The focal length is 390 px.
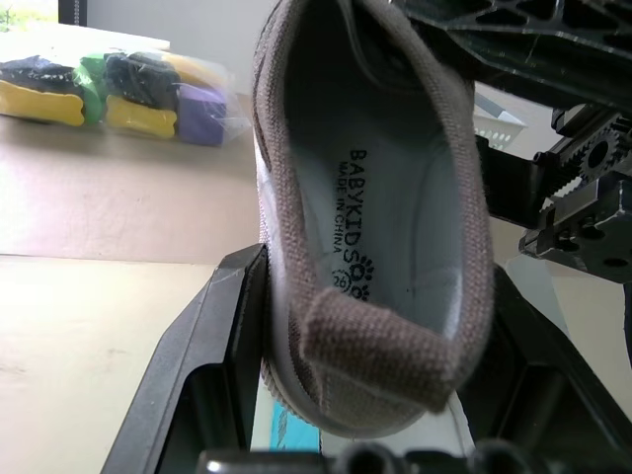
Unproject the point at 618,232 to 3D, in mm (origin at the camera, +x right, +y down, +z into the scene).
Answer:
(70, -1, 88)

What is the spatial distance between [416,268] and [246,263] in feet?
0.135

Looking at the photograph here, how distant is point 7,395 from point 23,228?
13.1cm

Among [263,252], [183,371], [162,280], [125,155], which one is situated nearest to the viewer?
[183,371]

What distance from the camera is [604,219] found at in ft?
0.283

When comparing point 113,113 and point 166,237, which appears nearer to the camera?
point 166,237

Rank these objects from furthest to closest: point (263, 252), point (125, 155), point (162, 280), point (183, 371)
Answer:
point (125, 155), point (162, 280), point (263, 252), point (183, 371)

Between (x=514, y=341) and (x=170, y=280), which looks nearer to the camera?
(x=514, y=341)

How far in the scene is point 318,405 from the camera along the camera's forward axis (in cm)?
7.6

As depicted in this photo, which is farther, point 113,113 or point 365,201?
point 113,113

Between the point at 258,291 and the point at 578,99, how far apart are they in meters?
0.073

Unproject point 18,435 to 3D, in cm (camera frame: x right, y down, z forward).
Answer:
(-13.3, 8.9, 17.2)

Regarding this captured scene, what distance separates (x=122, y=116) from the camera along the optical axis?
0.398 m

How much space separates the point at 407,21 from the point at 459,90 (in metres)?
0.017

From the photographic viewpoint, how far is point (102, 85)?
1.219ft

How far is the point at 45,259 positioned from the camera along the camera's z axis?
0.836ft

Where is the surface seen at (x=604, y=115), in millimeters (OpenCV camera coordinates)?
(83, -35, 109)

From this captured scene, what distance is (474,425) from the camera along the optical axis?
0.237 ft

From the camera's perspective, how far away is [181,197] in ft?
1.172

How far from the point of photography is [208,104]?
0.411 metres

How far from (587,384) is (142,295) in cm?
25.4

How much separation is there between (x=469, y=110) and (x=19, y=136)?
407 millimetres

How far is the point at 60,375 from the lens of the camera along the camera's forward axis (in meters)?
0.199
